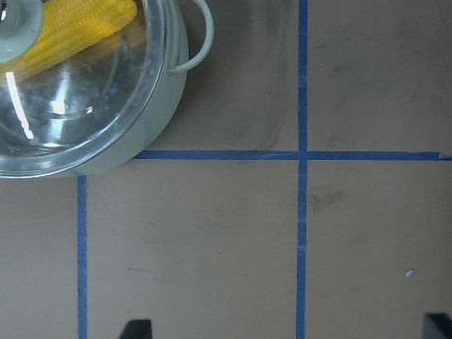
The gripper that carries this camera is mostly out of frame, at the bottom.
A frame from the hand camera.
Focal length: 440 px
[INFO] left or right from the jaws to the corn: left
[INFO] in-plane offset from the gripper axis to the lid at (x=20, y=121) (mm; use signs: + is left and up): [+212, +73]
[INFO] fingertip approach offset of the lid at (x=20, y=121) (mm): 231
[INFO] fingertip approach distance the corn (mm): 243
